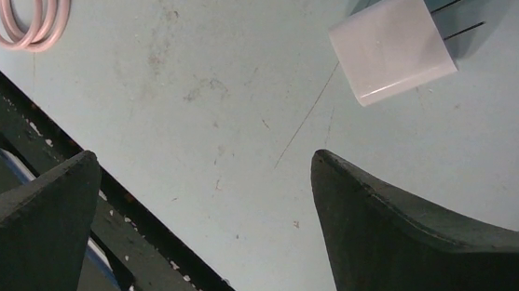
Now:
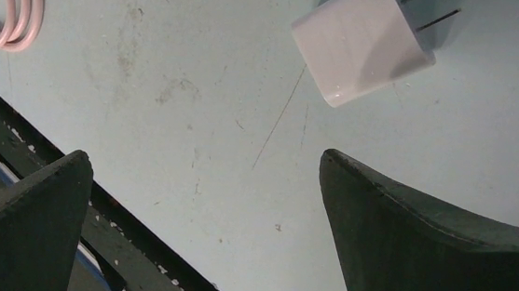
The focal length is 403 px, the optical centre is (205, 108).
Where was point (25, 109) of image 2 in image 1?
[47, 103]
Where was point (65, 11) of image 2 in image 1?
[99, 11]
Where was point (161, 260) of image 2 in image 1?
[174, 256]
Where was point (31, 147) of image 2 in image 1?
[48, 141]
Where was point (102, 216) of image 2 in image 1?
[117, 211]
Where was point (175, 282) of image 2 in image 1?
[187, 278]
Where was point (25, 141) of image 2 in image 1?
[43, 135]
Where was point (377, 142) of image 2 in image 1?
[399, 143]
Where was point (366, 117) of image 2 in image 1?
[389, 120]
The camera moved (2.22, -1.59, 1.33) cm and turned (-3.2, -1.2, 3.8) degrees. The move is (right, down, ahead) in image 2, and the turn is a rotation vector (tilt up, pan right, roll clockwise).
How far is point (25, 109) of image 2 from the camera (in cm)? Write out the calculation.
In image 1: (47, 103)
Lens distortion: small
Without the rotation = (47, 103) rotated by (3.2, 1.2, -3.8) degrees = (56, 91)
Shift in x = 56 - 25 = 31 px
Pixels from centre = 56 - 205 = -149 px
Depth = (focal length * move right - pixels from centre * move ahead) / shift = (403 * 2.22 - (-149) * 1.33) / 31 = (894.66 - (-198.17)) / 31 = 1092.83 / 31 = 35.3 cm
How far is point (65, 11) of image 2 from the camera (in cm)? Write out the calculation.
In image 1: (99, 11)
Lens distortion: small
Without the rotation = (99, 11) rotated by (3.2, 1.2, -3.8) degrees = (100, -5)
Shift in x = 100 - 65 = 35 px
Pixels from centre = 100 - 205 = -105 px
Depth = (focal length * move right - pixels from centre * move ahead) / shift = (403 * 2.22 - (-105) * 1.33) / 35 = (894.66 - (-139.65)) / 35 = 1034.31 / 35 = 29.6 cm
